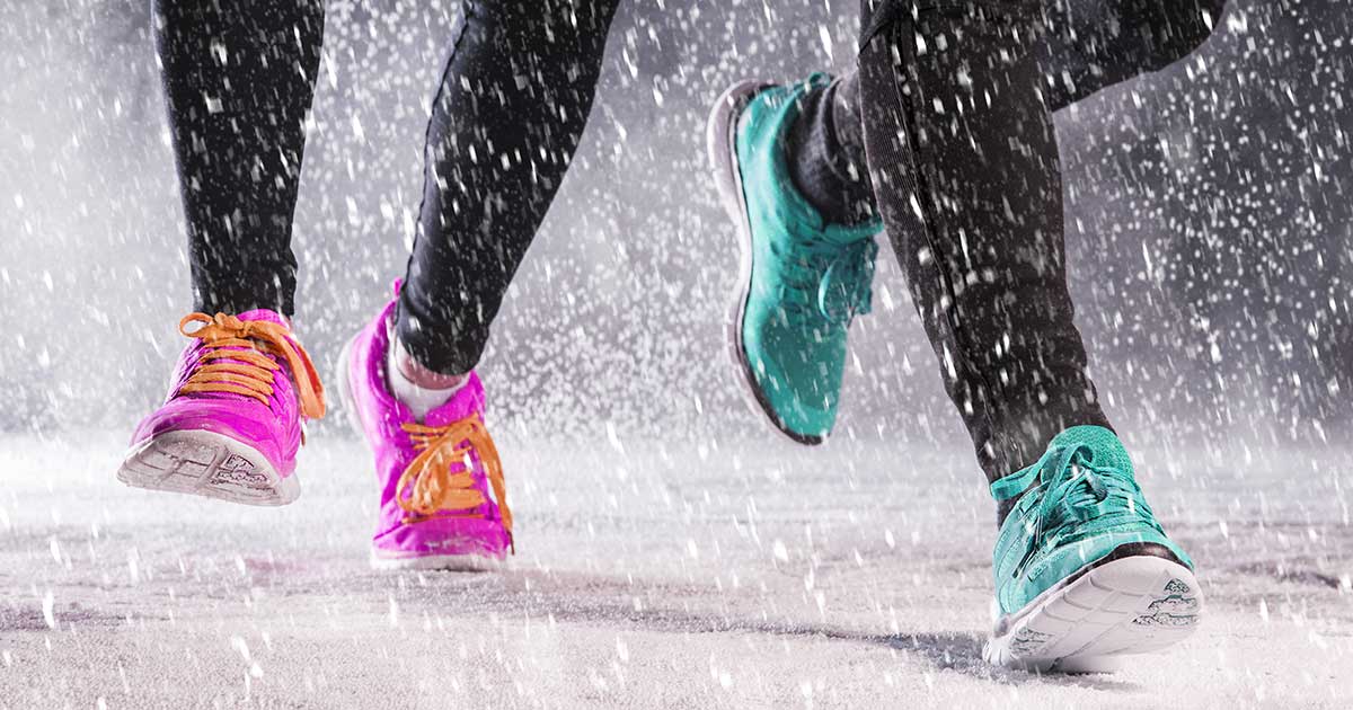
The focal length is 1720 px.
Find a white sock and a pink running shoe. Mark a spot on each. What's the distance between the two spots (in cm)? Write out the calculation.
White sock: pixel (413, 390), depth: about 115.9 cm
Pink running shoe: pixel (426, 467), depth: about 114.2 cm
Difference in the image plane: about 5.2 cm
Depth difference = 115.9 - 114.2 = 1.7 cm
Straight-line distance = sqrt(difference in the image plane^2 + depth difference^2) = sqrt(5.2^2 + 1.7^2) = 5.5 cm
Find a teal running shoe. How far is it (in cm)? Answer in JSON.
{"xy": [786, 264], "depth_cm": 118.3}
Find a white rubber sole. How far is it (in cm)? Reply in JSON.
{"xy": [743, 223], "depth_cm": 122.2}
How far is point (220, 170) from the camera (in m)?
1.062
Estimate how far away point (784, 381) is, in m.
1.190
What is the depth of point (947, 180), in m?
0.871
